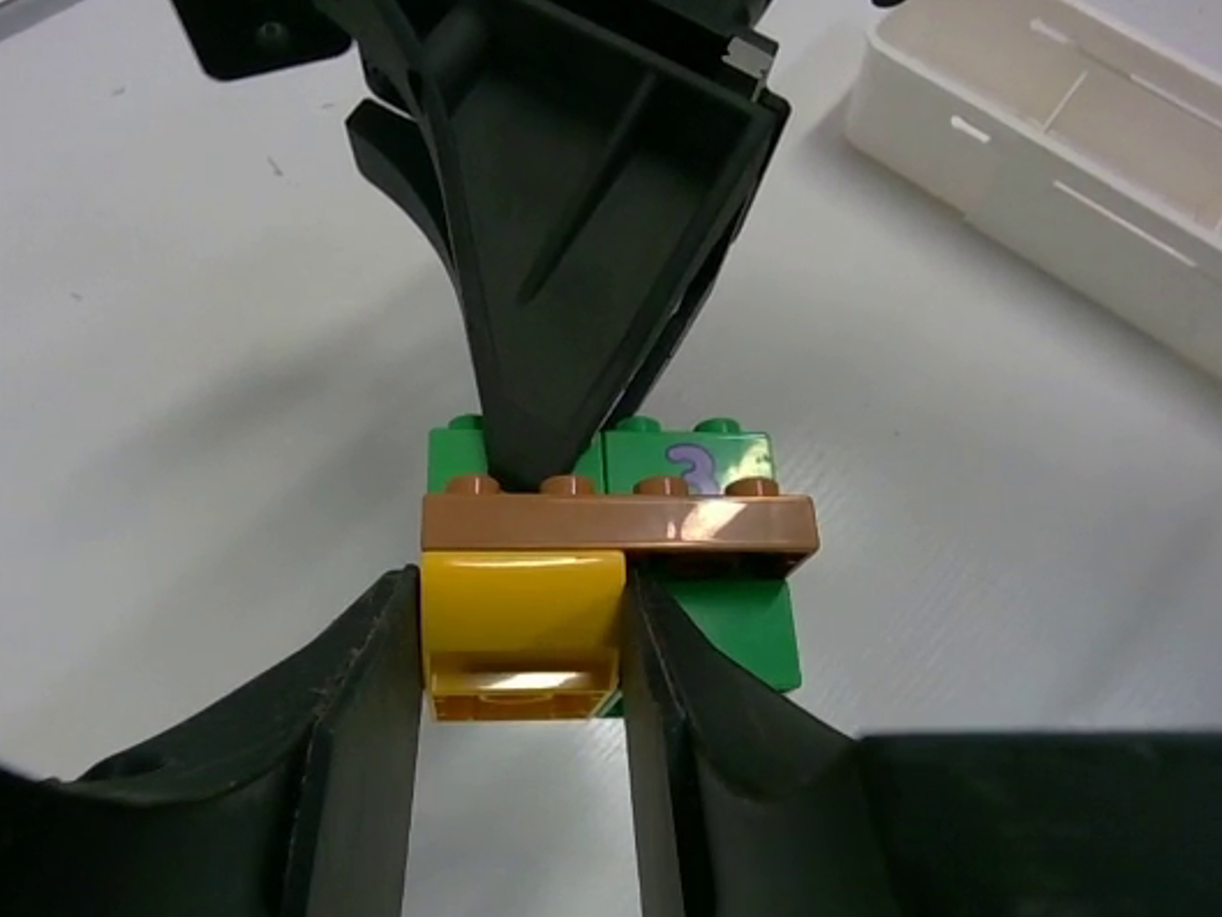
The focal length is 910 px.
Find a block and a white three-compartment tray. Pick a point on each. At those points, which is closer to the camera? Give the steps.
Block: at (518, 622), depth: about 13.7 cm
White three-compartment tray: at (1195, 151), depth: about 42.8 cm
Depths: 13.7 < 42.8
Answer: block
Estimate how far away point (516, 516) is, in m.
0.139
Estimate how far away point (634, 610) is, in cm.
12.8
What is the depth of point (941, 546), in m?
0.365
